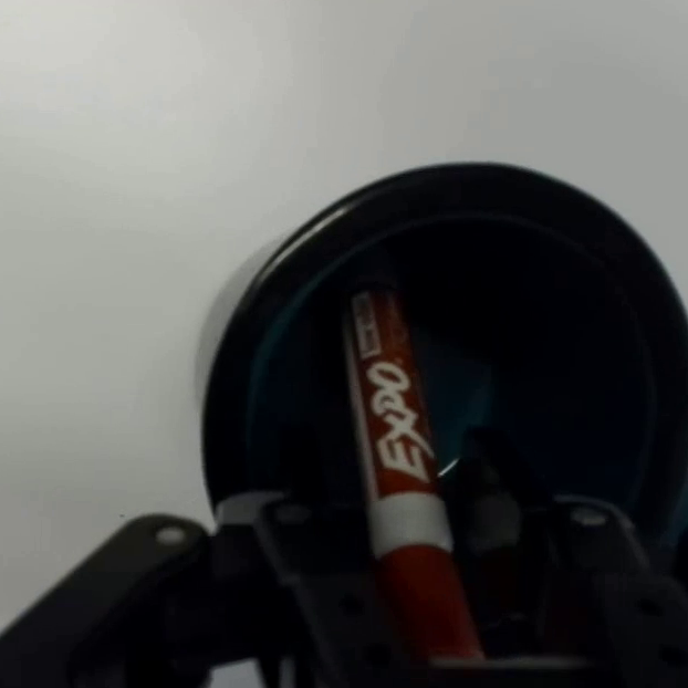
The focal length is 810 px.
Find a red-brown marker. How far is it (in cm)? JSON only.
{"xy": [417, 575], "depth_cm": 15.5}
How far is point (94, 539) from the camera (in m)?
0.249
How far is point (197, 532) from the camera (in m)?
0.121
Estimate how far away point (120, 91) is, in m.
0.230
